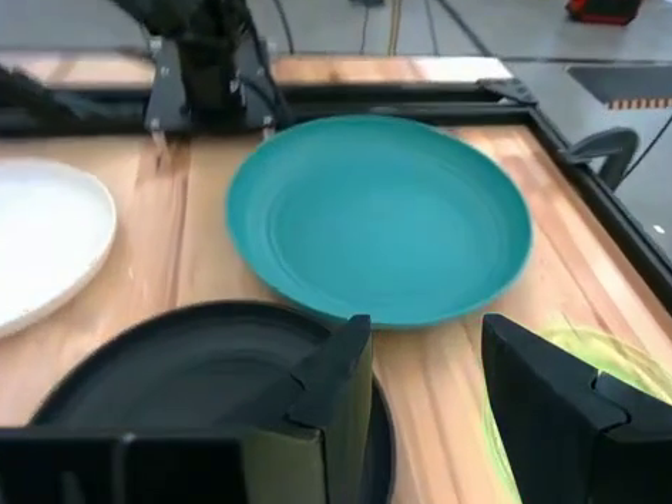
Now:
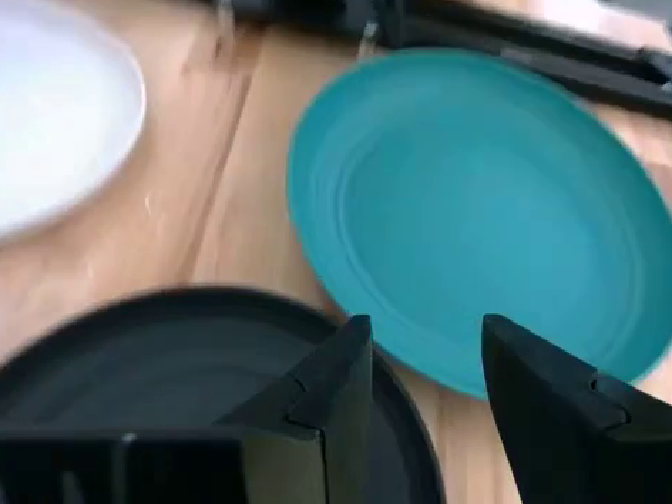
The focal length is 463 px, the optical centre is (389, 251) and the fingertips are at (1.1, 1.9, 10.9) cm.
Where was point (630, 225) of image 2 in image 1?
[488, 198]
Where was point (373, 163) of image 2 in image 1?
[290, 207]
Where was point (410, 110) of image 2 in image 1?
[308, 165]
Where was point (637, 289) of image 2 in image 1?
[503, 238]
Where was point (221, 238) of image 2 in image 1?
[191, 283]
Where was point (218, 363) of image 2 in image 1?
[210, 359]
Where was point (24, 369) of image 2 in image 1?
[71, 392]
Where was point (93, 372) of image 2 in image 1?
[120, 384]
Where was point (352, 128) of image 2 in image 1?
[268, 188]
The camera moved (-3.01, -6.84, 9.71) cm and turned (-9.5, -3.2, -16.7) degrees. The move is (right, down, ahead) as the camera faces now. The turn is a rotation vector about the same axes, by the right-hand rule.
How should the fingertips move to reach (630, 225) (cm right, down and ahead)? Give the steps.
Match in image 1: (488, 198)
Lens distortion: small
Corrected for the turn = (488, 198) rotated by (9.5, 3.2, 16.7) degrees = (541, 154)
Shift in x = 541 − 630 = -89 px
Pixels from centre = 541 − 389 = 152 px
Depth = (focal length × move right − pixels from centre × move ahead) / shift = (463 × (-3.01) − 152 × 9.71) / (-89) = (-1393.63 − 1475.92) / (-89) = -2869.55 / (-89) = 32.2 cm
Right of the camera = (x − centre x) × depth / focal length = (630 − 389) × 32.2 / 463 = 16.8 cm
Down from the camera = (y − centre y) × depth / focal length = (225 − 251) × 32.2 / 463 = -1.8 cm
Offset = (right, down, depth) − fingertips = (16.8, -1.8, 32.2) − (1.1, 1.9, 10.9) = (15.7, -3.7, 21.3) cm
Between the fingers? no
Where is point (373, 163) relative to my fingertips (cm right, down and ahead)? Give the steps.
Match in image 1: (290, 207)
Lens distortion: small
Corrected for the turn = (290, 207) rotated by (9.5, 3.2, 16.7) degrees = (342, 106)
Shift in y = 106 − 163 = -57 px
Pixels from centre = 106 − 251 = -145 px
Depth = (focal length × move down − pixels from centre × move ahead) / shift = (463 × (-6.84) − (-145) × 9.71) / (-57) = (-3166.92 − (-1407.95)) / (-57) = -1758.97 / (-57) = 30.9 cm
Right of the camera = (x − centre x) × depth / focal length = (373 − 389) × 30.9 / 463 = -1.1 cm
Down from the camera = (y − centre y) × depth / focal length = (163 − 251) × 30.9 / 463 = -5.9 cm
Offset = (right, down, depth) − fingertips = (-1.1, -5.9, 30.9) − (1.1, 1.9, 10.9) = (-2.2, -7.8, 20.0) cm
Between the fingers? no
